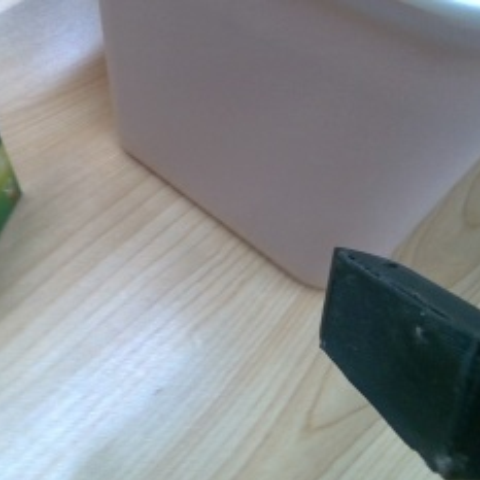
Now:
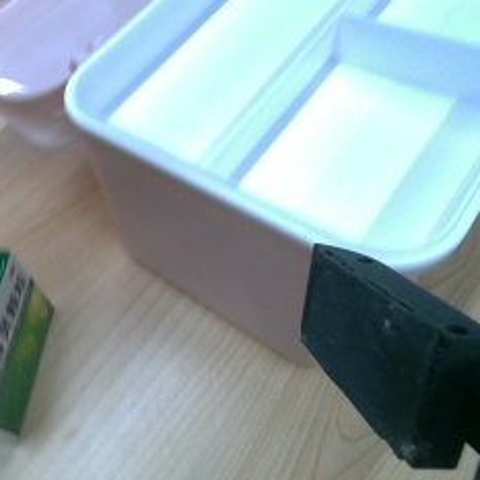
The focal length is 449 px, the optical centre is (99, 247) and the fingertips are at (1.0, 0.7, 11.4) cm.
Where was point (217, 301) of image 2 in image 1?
[219, 208]
